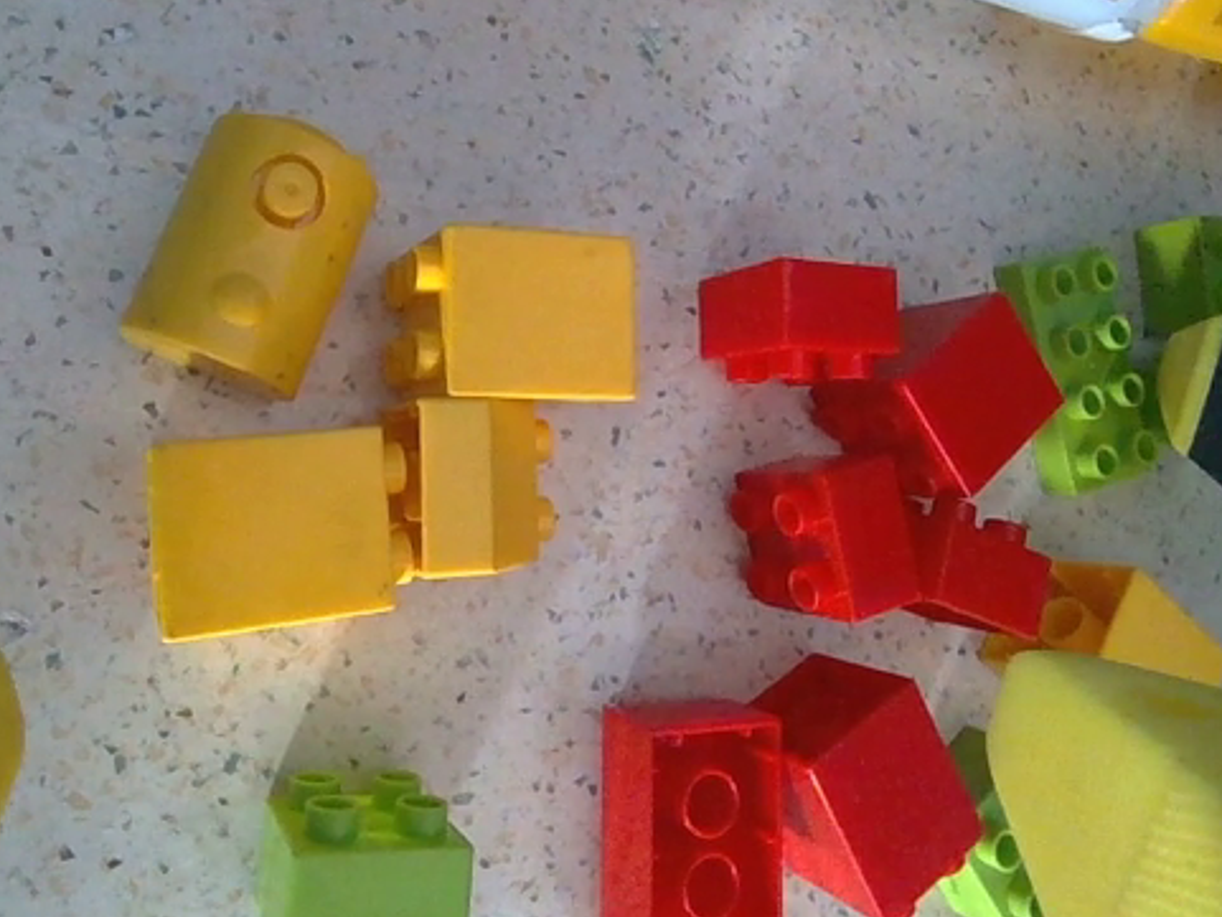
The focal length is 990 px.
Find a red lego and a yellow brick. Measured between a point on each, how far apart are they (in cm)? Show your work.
Red lego: at (687, 768), depth ≈ 19.6 cm
Yellow brick: at (514, 311), depth ≈ 18.3 cm
Offset in the image plane ≈ 9.7 cm
Depth offset = 19.6 − 18.3 = 1.3 cm
Distance = √(offset in the image plane² + depth offset²) = √(9.7² + 1.3²) = 9.8 cm
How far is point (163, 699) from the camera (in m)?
0.18
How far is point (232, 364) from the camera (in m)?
0.17
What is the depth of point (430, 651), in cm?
20.2
